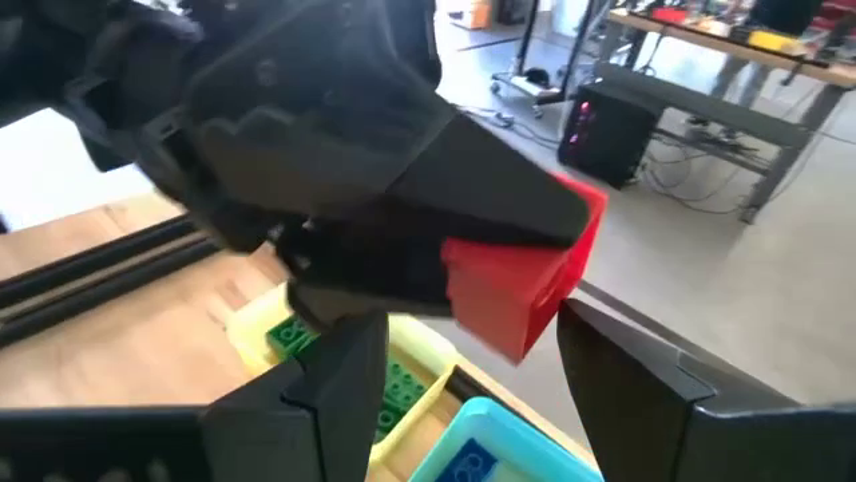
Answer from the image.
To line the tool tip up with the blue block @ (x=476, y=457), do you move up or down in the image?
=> down
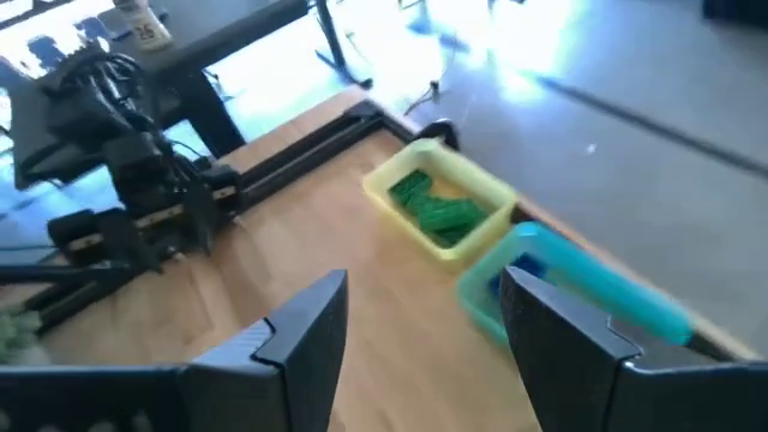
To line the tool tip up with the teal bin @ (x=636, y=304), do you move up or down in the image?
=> down
